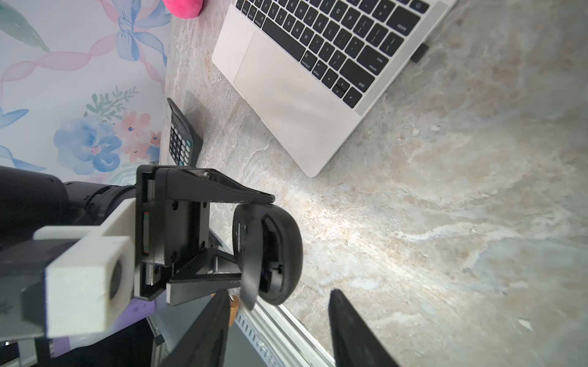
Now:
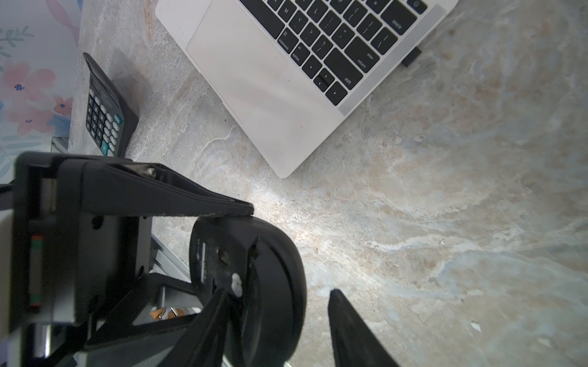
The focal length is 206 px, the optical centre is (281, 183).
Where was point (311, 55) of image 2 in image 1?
[329, 69]
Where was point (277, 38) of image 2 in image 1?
[300, 61]
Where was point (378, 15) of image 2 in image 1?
[384, 23]
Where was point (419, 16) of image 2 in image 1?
[422, 15]
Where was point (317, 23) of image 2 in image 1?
[331, 41]
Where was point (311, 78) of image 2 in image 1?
[330, 88]
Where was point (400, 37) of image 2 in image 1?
[405, 37]
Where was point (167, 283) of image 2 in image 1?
[218, 254]
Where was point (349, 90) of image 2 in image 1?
[363, 92]
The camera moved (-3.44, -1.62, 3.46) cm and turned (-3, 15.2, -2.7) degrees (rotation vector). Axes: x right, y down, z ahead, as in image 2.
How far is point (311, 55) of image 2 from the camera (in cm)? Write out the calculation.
In image 1: (329, 69)
Lens distortion: small, but non-square pixels can throw off triangulation
Depth by eye ≈ 21.7 cm
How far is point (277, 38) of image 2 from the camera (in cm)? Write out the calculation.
In image 1: (300, 61)
Lens distortion: small, but non-square pixels can throw off triangulation
Depth by eye ≈ 23.2 cm
